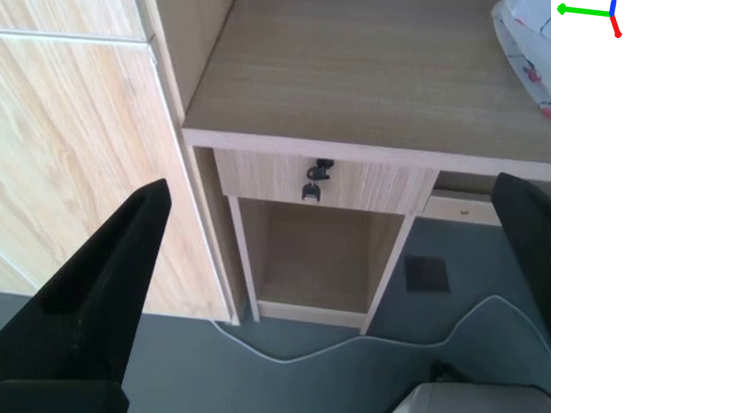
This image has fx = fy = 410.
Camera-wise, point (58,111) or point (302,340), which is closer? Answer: Point (58,111)
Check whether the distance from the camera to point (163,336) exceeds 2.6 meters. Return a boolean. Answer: False
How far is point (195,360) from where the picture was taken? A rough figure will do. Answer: 1.11 meters
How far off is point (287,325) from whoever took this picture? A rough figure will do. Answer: 1.15 meters
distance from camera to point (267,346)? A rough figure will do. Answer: 1.12 meters
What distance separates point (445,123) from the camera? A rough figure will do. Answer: 0.48 meters
